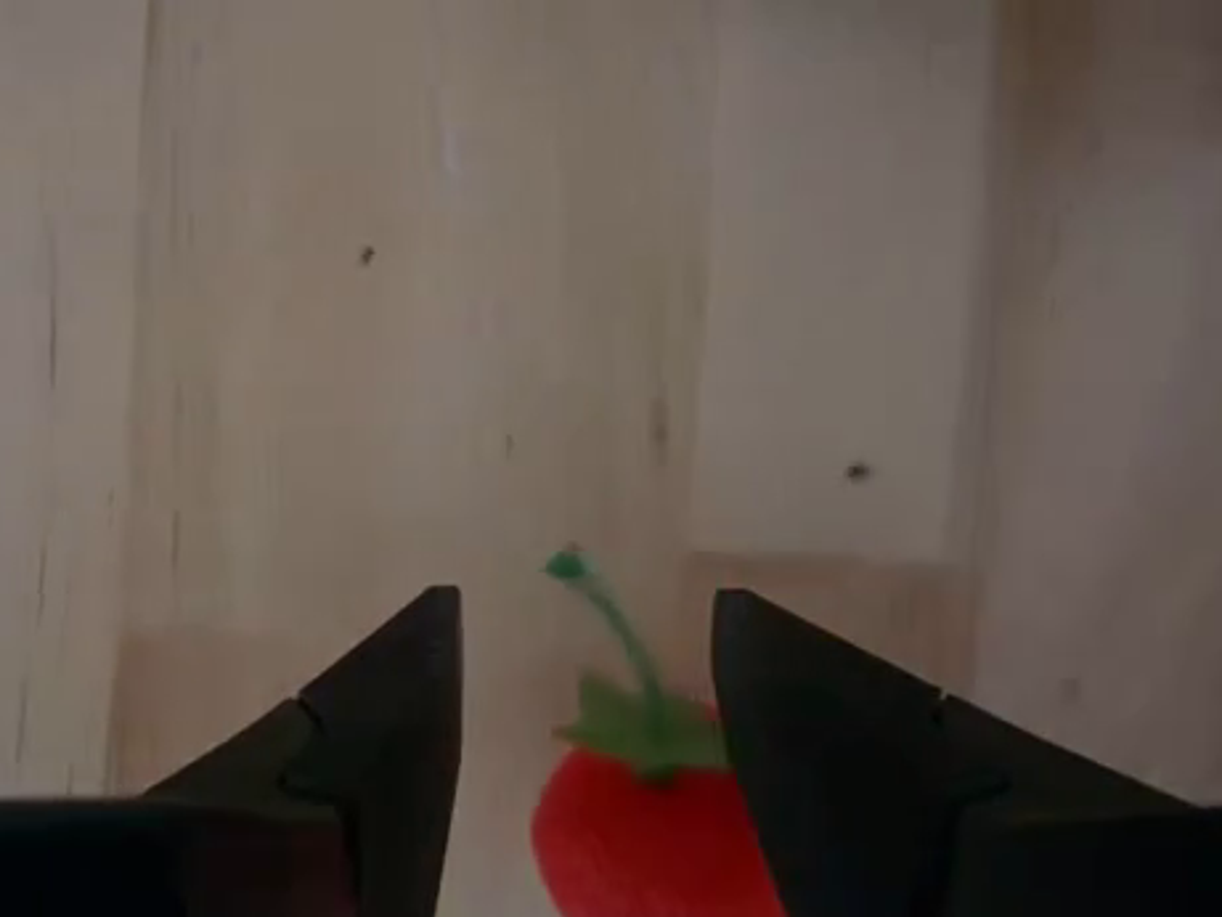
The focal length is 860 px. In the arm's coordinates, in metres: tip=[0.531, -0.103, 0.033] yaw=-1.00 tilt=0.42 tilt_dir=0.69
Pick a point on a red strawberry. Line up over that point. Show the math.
Red strawberry: pixel (642, 836)
Spot straight below the gripper: (582, 613)
Error right in the image ≈ 0.009 m
Error up in the image ≈ -0.033 m
Image right, in the arm's axes = (cos(yaw), sin(yaw)) = (cos(-1.00), sin(-1.00)) = (0.540, -0.841)
Image up, in the arm's axes = (-sin(yaw), cos(yaw)) = (0.841, 0.540)
Move = error right * image right + error up * image up = 0.009 * (0.540, -0.841) + (-0.033) * (0.841, 0.540) = (-0.023, -0.025) m
New position = tip + move = (0.531, -0.103) + (-0.023, -0.025) = (0.508, -0.128) m
Distance to move = sqrt((-0.023)^2 + (-0.025)^2) = 0.034 m
Lined up before moving (within 0.02 m)? 0.034 >= 0.02, so no
